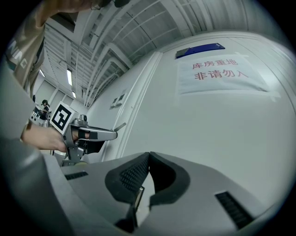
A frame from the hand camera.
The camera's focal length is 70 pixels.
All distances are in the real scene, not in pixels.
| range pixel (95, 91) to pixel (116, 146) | 262.8 centimeters |
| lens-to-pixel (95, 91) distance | 196.9 centimeters |
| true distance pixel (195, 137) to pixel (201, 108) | 7.3 centimeters |
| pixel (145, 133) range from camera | 21.6 centimeters |
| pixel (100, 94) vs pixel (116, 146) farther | Pixel (100, 94) |
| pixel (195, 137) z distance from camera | 13.2 centimeters |
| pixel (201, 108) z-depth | 14.9 centimeters |
